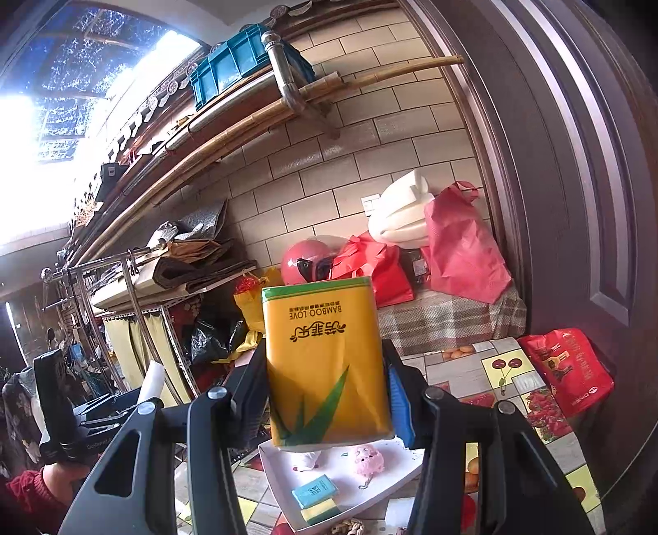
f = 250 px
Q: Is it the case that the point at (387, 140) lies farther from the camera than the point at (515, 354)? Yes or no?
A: Yes
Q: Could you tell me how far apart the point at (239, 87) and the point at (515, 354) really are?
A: Approx. 114.8 centimetres
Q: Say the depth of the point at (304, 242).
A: Approx. 104.0 centimetres
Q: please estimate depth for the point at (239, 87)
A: Approx. 62.2 centimetres
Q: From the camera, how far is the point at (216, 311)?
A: Approx. 124.2 centimetres
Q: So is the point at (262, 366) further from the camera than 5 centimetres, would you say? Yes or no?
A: Yes
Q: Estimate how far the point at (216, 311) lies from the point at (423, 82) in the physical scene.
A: Approx. 152.8 centimetres
